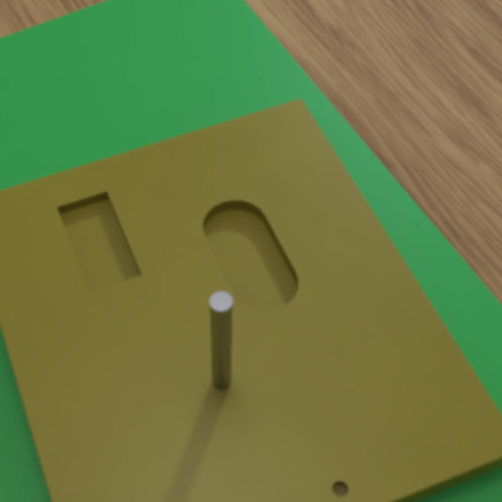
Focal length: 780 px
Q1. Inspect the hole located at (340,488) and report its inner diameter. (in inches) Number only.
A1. 0.2

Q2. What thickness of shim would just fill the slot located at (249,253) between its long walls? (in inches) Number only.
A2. 1.2

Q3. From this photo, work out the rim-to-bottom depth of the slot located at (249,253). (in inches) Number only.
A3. 0.3

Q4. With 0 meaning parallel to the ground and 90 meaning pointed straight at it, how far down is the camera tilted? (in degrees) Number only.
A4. 55

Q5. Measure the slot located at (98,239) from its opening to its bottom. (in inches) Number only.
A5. 0.2

